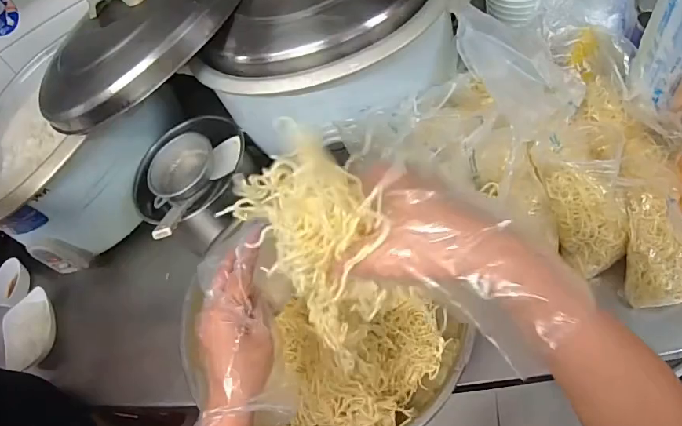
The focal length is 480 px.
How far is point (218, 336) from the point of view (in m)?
0.392

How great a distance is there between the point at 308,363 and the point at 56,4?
0.893 metres

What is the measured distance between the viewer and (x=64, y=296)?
87.3 cm

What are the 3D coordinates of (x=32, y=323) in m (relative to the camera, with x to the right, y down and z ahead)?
(-0.596, 0.187, 0.770)

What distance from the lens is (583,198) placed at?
528mm

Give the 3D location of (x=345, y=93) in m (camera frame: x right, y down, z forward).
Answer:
(0.004, -0.148, 0.585)

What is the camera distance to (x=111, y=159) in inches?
27.03

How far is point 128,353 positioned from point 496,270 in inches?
36.05

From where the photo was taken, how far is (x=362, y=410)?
495mm

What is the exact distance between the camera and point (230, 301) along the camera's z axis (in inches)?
15.64

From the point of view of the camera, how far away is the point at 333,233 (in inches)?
11.38

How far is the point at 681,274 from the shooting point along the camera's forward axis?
479mm

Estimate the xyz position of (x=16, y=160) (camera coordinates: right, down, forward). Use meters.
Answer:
(-0.574, -0.114, 0.712)

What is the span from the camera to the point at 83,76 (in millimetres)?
605
